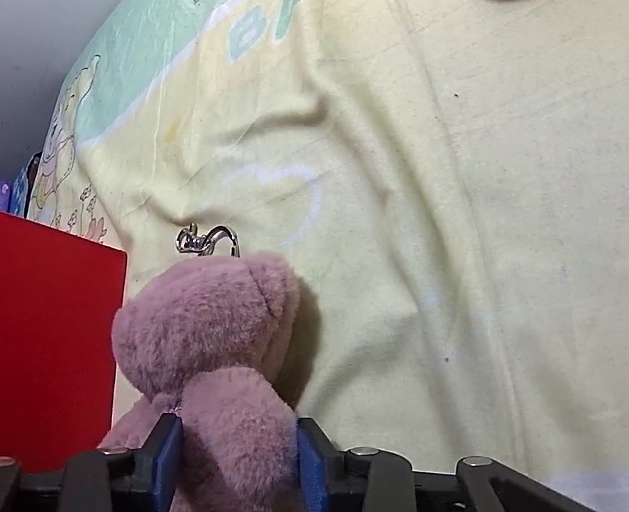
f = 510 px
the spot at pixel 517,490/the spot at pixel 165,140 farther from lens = the spot at pixel 165,140
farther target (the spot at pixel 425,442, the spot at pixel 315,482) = the spot at pixel 425,442
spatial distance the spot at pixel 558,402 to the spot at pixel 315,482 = 66 millimetres
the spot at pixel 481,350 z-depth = 138 millimetres
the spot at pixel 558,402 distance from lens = 118 millimetres
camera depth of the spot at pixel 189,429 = 133 millimetres
